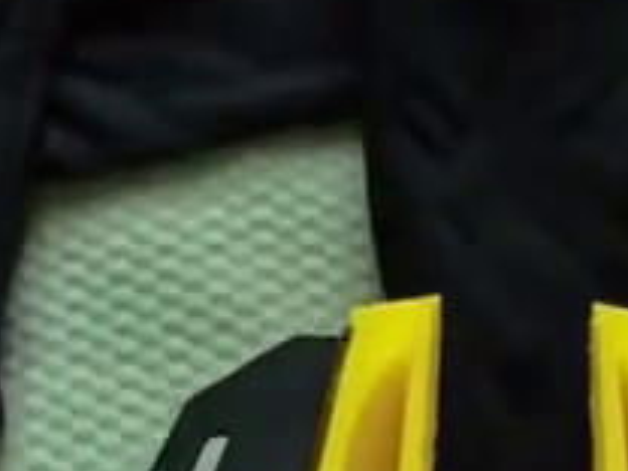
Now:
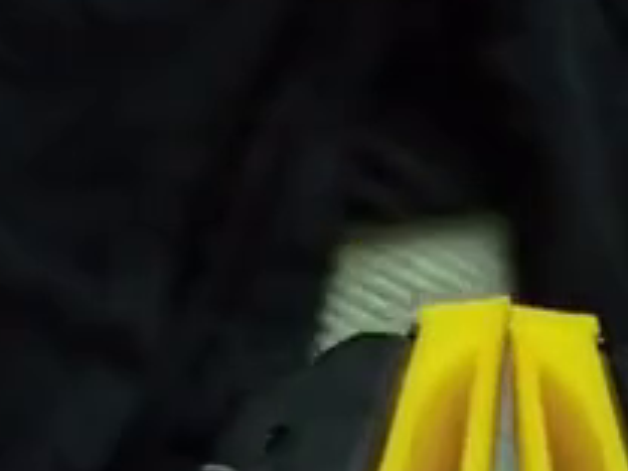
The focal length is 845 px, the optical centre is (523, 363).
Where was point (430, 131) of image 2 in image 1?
[133, 67]
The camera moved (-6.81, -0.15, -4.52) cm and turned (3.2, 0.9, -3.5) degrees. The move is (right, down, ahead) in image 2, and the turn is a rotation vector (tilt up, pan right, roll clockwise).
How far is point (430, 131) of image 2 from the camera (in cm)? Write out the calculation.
Same point in image 1: (133, 67)
Lens distortion: too large to triangulate
Depth ≈ 23.6 cm
